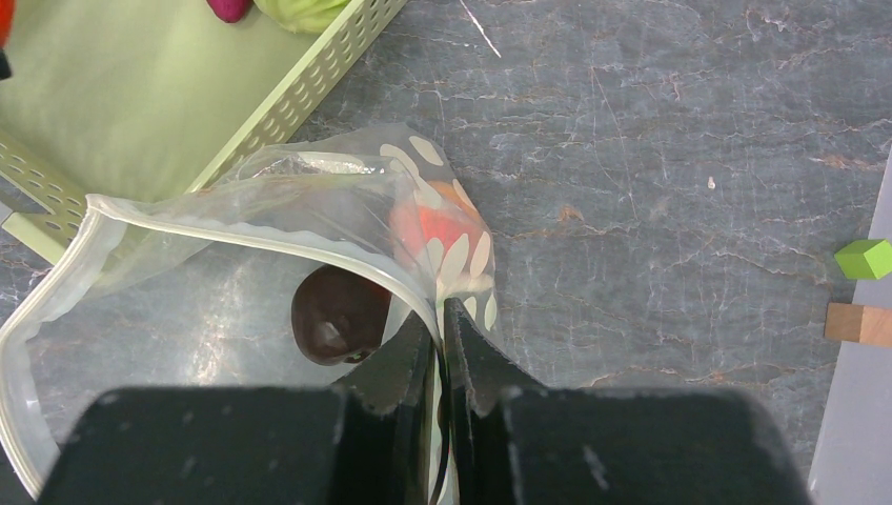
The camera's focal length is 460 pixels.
Prompt: If the green cube at [865, 257] rolls and bumps the glossy dark maroon ball, does the glossy dark maroon ball get pushed right or left as the camera sees it? Format: JSON
Response: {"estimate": "left"}

Prompt: Which object has less sideways clearance from the picture's left border, the glossy dark maroon ball or the green cube at [865, 257]? Format: JSON
Response: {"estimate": "the glossy dark maroon ball"}

